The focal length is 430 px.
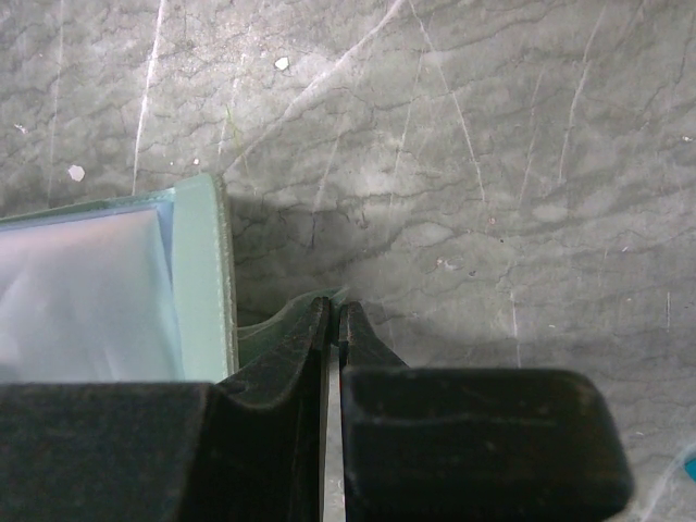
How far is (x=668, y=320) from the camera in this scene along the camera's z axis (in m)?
0.13

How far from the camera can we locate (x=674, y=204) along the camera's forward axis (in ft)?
0.41

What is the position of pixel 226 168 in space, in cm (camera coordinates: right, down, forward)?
(-4.7, -3.3, 15.6)

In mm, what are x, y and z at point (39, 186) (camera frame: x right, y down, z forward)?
(-133, -30, 177)

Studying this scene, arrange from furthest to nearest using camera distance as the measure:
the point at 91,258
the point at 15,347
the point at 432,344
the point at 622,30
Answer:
1. the point at 15,347
2. the point at 91,258
3. the point at 432,344
4. the point at 622,30

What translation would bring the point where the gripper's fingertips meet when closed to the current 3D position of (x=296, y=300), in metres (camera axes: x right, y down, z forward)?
(-0.019, -0.001, 0.012)

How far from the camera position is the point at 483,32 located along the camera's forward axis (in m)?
0.13

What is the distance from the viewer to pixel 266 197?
0.15 m

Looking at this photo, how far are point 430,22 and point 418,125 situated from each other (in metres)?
0.03

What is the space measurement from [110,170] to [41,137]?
0.111ft

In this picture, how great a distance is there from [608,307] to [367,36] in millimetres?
116

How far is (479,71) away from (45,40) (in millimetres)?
162

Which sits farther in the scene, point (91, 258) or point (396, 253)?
point (91, 258)

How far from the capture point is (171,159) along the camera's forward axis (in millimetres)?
161

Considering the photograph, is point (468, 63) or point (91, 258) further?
point (91, 258)

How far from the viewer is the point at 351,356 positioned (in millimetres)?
93

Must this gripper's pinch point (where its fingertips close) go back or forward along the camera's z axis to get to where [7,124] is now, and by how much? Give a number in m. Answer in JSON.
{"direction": "forward", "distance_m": 0.025}

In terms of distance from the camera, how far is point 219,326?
0.15 meters

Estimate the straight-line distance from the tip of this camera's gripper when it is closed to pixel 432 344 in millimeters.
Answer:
34

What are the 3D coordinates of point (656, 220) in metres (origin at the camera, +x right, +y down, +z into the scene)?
(0.091, -0.011, 0.128)

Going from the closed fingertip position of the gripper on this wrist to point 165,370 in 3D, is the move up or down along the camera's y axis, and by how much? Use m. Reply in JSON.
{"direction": "down", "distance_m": 0.029}

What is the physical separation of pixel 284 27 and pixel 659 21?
11.1cm

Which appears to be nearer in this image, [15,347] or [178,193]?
[178,193]

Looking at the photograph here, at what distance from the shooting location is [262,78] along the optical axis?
14.6 centimetres

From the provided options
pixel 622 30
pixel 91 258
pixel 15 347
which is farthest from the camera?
pixel 15 347

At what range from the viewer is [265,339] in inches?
6.54

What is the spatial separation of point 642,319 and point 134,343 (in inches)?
7.39
